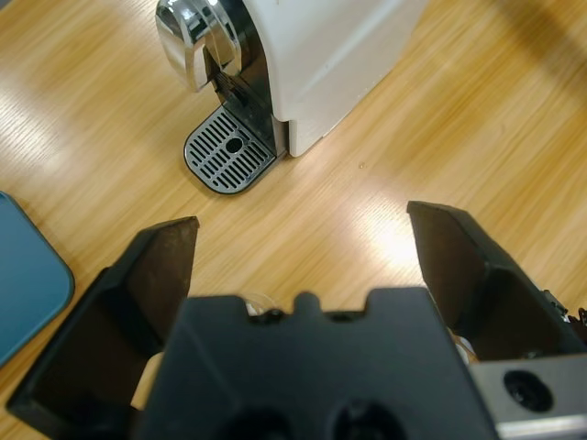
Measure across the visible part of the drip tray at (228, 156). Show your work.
Real span ≈ 8.3 cm
Opposite edges: (197, 128), (253, 180)
Span in the image = √((253 − 197)² + (180 − 128)²) = 76 px
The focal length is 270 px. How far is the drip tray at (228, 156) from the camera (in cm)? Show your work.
Depth = focal length × real span / span in the image = 270 × 8.3 / 76 = 29.5 cm
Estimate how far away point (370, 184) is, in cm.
32.2
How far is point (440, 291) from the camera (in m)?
0.096
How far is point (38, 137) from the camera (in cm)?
31.0
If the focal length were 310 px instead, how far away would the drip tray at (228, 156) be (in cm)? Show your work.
Depth = focal length × real span / span in the image = 310 × 8.3 / 76 = 33.9 cm
